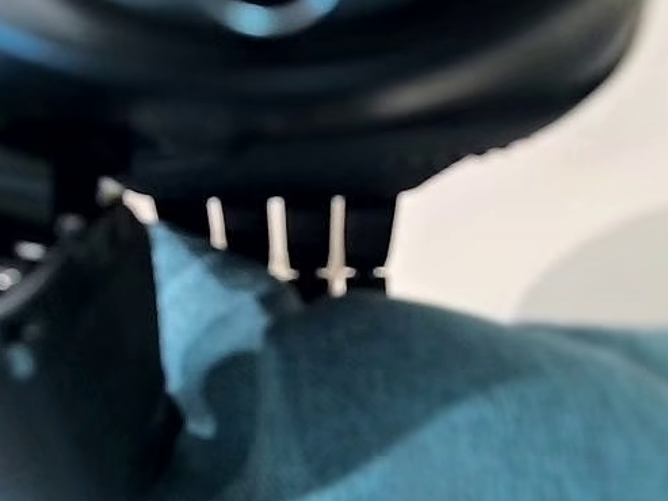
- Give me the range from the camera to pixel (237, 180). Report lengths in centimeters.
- Around 7.4 cm.
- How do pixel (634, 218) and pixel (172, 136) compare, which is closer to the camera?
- Pretty sure it's pixel (172, 136).
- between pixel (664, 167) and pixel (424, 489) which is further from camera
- Pixel (664, 167), by depth.
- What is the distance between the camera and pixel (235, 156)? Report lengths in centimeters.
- About 6.6 cm from the camera.
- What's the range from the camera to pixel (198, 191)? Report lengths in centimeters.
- Close to 7.7 cm.
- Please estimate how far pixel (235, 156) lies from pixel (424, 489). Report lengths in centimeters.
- roughly 6.8 cm
